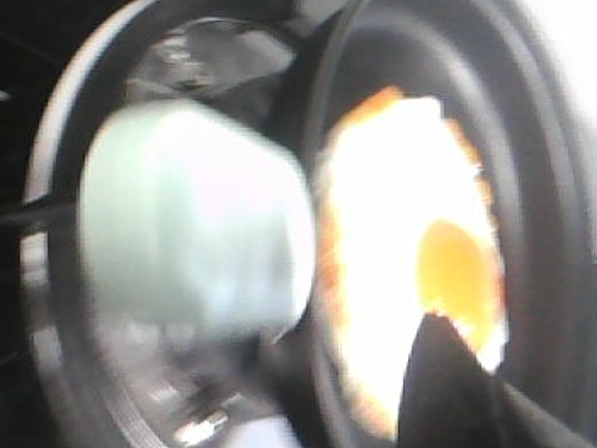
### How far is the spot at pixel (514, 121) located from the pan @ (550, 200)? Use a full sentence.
The straight-line distance between the spot at pixel (514, 121) and the pan @ (550, 200) is 1.2 in.

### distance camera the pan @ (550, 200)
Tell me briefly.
The pan @ (550, 200) appears at a camera distance of 11.6 in.

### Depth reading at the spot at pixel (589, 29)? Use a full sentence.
The spot at pixel (589, 29) is at a depth of 25.5 in.

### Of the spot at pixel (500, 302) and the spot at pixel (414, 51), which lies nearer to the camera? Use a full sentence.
In this photo, of the spot at pixel (500, 302) and the spot at pixel (414, 51), the one closer to the camera is the spot at pixel (414, 51).

